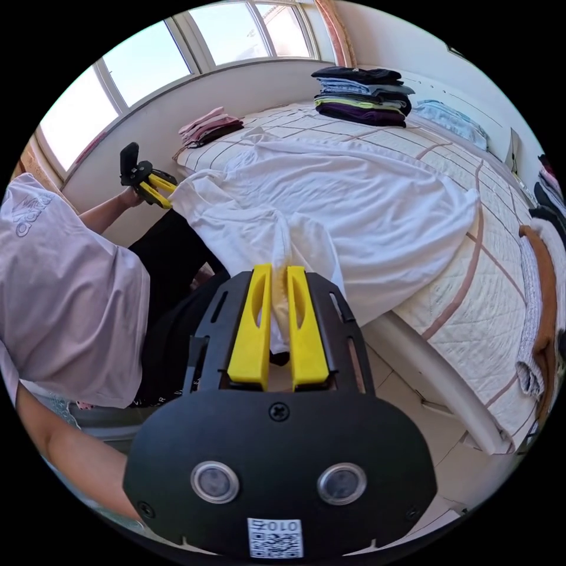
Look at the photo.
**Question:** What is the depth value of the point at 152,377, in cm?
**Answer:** It's 21.1 cm away.

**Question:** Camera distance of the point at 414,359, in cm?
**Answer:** Close to 21.9 cm.

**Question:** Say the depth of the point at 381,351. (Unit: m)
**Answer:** 0.562 m or so.

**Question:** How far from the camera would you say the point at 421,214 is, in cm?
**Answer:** Roughly 18.2 cm from the viewpoint.

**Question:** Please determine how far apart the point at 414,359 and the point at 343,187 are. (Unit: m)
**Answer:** Best guess: 0.322 m.

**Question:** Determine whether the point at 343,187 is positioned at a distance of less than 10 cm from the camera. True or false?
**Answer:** False.

